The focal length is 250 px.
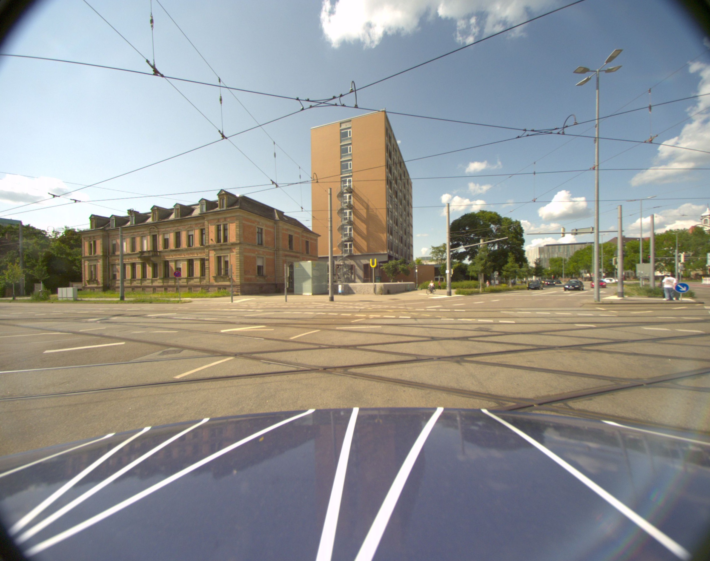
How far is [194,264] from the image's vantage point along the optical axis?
3560 cm

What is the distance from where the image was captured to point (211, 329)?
9090 mm

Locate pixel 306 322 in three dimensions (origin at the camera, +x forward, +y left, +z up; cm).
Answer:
(1033, 206, -164)

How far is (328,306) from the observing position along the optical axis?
18.5 meters

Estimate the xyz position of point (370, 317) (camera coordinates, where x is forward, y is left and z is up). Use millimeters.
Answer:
(12054, -668, -1659)

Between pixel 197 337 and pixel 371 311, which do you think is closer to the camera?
pixel 197 337

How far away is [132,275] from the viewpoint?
40.4 metres

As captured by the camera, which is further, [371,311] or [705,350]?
[371,311]

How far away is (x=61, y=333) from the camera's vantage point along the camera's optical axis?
8.98m

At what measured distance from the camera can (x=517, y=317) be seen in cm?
1136

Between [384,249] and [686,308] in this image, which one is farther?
[384,249]

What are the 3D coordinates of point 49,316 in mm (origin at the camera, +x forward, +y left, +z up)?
(14102, 17337, -1877)

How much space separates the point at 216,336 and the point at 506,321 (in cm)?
1094

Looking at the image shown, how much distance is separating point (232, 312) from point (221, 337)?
23.1 ft

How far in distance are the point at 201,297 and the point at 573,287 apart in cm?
4757

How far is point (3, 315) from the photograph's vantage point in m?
14.8

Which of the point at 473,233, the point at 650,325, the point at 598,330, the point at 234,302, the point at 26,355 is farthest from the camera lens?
the point at 473,233

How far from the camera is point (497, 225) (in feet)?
215

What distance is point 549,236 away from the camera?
2275 cm

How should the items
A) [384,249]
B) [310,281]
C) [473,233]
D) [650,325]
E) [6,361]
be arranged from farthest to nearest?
[473,233]
[384,249]
[310,281]
[650,325]
[6,361]

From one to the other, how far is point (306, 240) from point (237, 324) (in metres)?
36.6

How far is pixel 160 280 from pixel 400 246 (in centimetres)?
5328

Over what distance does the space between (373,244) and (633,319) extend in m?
46.4
